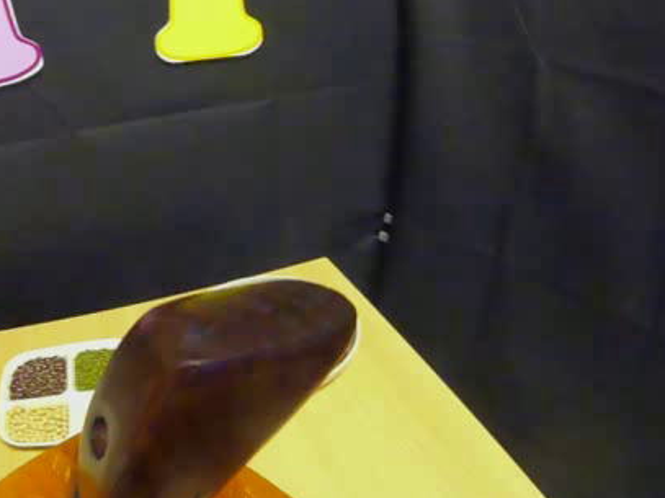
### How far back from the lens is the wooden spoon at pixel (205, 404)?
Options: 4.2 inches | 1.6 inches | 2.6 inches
2.6 inches

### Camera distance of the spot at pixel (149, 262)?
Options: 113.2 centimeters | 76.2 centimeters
76.2 centimeters

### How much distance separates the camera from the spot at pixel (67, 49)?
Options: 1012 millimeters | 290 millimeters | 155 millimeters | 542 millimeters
542 millimeters

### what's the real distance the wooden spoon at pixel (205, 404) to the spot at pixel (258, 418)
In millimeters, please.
10 millimeters

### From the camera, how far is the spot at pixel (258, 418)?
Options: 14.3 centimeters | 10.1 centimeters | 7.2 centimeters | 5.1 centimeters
7.2 centimeters

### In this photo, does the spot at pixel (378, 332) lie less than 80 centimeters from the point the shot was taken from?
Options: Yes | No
Yes

